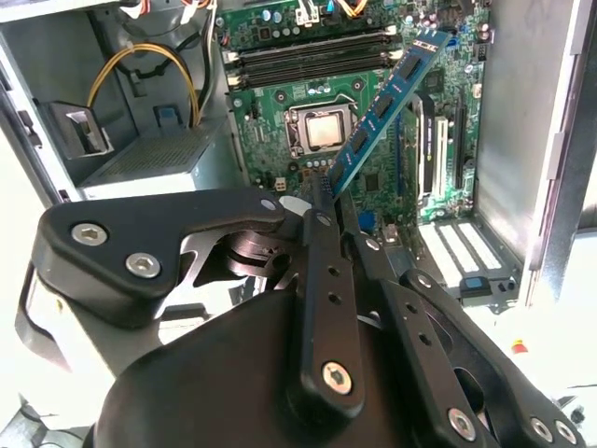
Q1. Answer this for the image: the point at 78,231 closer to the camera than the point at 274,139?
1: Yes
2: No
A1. 1

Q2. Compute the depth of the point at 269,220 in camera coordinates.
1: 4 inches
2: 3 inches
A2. 1

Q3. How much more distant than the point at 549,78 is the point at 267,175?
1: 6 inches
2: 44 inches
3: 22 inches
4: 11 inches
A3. 1

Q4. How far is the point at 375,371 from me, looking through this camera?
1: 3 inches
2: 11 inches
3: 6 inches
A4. 1

